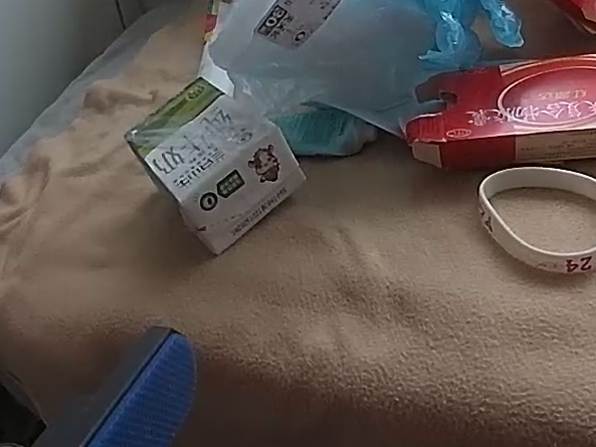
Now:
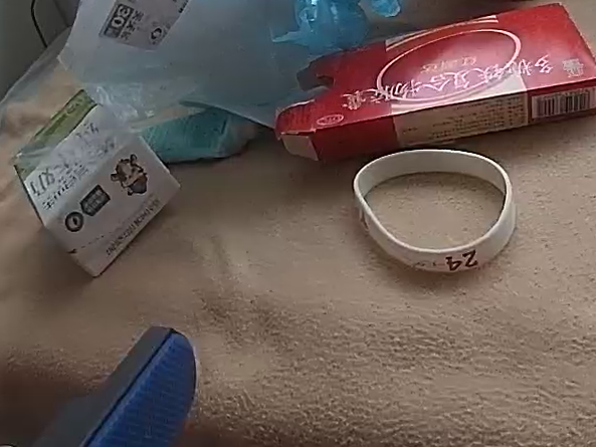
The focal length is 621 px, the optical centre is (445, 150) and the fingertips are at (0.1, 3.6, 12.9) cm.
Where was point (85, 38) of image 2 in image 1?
[239, 33]
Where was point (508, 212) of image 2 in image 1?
out of view
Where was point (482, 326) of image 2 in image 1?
out of view
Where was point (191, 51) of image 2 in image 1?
[327, 56]
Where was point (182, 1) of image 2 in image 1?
[328, 10]
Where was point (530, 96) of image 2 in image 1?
out of view
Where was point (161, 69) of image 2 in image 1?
[297, 69]
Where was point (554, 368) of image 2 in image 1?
out of view
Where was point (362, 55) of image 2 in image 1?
[479, 77]
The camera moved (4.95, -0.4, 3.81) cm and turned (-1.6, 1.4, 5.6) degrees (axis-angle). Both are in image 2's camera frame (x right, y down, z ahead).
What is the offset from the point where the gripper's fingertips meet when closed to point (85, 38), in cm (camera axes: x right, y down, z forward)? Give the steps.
Match in image 1: (239, 33)
Lens distortion: too large to triangulate
Depth ≈ 24.2 cm
Right of the camera ≈ -16.2 cm
Down from the camera ≈ -5.0 cm
From the fingertips = (right, down, depth) - fingertips = (-16.2, -5.0, 24.2) - (0.1, 3.6, 12.9) = (-16.3, -8.6, 11.3) cm
Between the fingers? no
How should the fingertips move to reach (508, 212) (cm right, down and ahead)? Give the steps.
Match in image 1: out of view, so can't triangulate
Depth ≈ 23.8 cm
Right of the camera = (x - centre x) * depth / focal length = (508 - 445) * 23.8 / 621 = 2.4 cm
Down from the camera = (y - centre y) * depth / focal length = (212 - 150) * 23.8 / 621 = 2.4 cm
From the fingertips = (right, down, depth) - fingertips = (2.4, 2.4, 23.8) - (0.1, 3.6, 12.9) = (2.3, -1.2, 10.9) cm
Between the fingers? no
